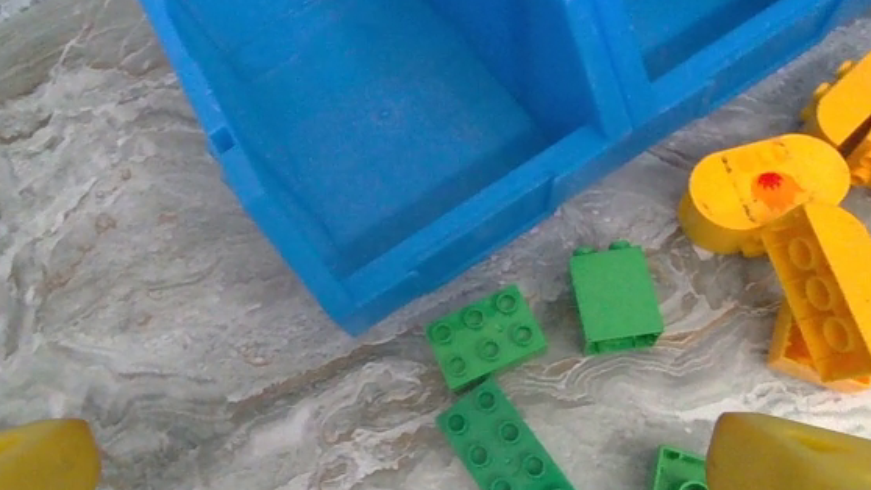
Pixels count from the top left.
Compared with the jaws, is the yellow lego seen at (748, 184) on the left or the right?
The answer is right.
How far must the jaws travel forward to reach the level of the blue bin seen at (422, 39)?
Roughly 313mm ahead of the tips.
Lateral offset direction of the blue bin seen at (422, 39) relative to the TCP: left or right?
Looks like right.
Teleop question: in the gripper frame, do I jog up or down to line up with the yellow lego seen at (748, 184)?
Shift down.
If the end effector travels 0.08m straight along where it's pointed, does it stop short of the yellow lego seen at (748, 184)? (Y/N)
Y
